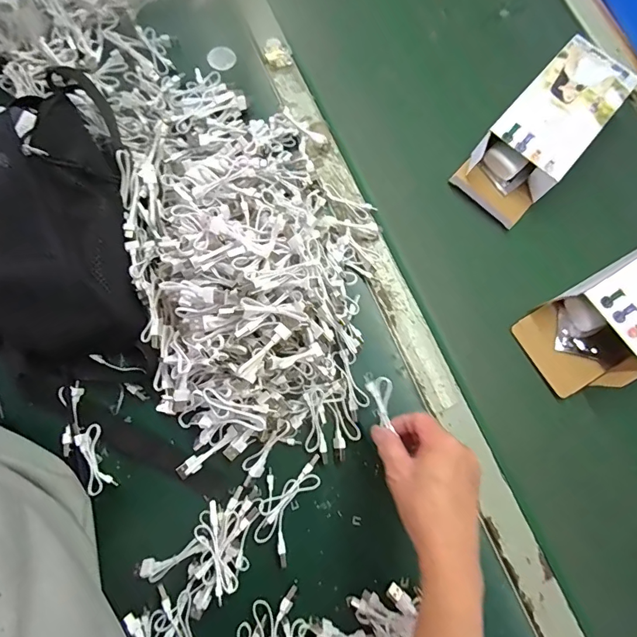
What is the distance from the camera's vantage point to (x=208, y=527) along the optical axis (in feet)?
1.326

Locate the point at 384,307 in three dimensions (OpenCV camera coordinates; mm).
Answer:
(74, -13, 485)

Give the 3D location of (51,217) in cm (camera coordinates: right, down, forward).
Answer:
(-26.2, -10.0, 42.5)

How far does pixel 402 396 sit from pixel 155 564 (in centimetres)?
28.7

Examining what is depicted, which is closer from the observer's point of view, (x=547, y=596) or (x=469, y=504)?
(x=469, y=504)

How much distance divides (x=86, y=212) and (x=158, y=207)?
7.1cm

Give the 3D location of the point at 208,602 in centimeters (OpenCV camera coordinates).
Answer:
(-10.1, 26.2, 39.7)

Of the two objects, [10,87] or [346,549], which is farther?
[10,87]

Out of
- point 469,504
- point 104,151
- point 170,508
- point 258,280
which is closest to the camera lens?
point 469,504

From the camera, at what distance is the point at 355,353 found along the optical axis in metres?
0.450

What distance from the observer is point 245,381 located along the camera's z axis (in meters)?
0.385

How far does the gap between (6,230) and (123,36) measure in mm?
283

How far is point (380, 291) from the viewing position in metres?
0.487

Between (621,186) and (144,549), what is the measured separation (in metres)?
0.678

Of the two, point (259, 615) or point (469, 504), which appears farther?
point (259, 615)

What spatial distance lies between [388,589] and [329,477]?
0.112 metres

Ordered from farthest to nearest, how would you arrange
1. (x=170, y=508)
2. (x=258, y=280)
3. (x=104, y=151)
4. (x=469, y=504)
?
(x=104, y=151) > (x=170, y=508) > (x=258, y=280) > (x=469, y=504)

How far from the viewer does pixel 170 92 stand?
50.1 cm

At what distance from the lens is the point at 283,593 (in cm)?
39.9

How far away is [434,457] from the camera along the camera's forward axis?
0.335 metres

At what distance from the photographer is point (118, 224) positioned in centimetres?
44.7

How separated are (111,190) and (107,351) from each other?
16.7 centimetres

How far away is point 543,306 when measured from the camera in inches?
19.58
